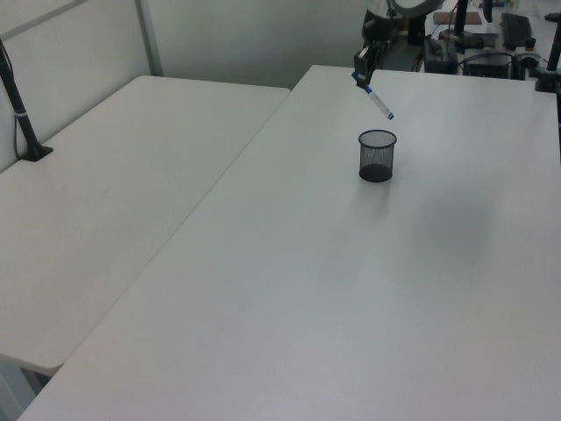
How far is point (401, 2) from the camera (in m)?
0.983
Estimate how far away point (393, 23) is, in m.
1.147
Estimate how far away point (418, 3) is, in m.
0.970
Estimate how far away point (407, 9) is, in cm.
98.7
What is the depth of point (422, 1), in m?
0.966
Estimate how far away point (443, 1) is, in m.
0.955
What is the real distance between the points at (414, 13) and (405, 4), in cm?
2.4
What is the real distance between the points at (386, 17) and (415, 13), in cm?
13.6
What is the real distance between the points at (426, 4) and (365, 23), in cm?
20.9
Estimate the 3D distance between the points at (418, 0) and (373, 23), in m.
0.189
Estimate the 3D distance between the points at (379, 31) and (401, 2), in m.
0.164
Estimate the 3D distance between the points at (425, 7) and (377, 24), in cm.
17.8
